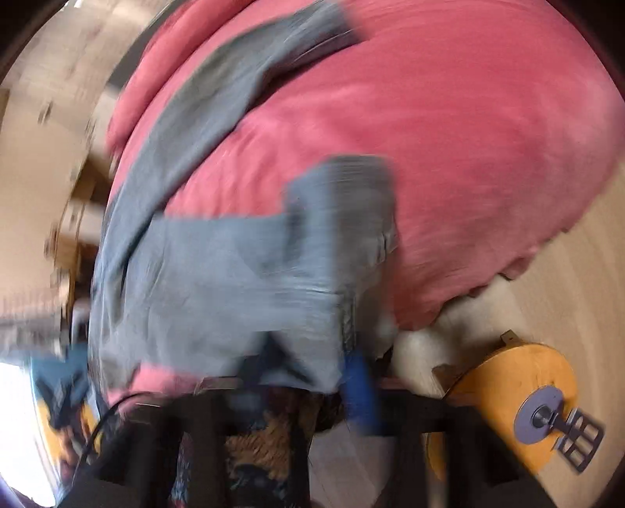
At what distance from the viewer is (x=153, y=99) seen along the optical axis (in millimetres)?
620

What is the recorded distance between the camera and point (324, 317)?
3.85 inches

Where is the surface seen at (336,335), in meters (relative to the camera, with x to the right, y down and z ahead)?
(0.012, 0.025, 0.095)

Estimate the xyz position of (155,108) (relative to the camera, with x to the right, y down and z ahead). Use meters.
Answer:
(-0.410, -0.450, 0.443)

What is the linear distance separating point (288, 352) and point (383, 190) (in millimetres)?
82

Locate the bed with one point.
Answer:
(469, 137)

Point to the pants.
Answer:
(203, 274)

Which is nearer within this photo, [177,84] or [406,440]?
[406,440]

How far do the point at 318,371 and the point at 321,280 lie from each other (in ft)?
0.13

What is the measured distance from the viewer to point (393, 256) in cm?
10.2

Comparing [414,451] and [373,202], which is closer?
[414,451]

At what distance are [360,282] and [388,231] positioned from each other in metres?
0.03

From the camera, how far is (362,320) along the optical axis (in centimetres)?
9.9

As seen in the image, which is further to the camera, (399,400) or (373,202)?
(373,202)

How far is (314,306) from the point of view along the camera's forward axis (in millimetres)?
101

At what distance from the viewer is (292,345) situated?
100 mm

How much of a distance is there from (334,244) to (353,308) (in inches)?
1.09

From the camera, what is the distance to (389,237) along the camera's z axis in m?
0.10

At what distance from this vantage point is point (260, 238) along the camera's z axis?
121 millimetres
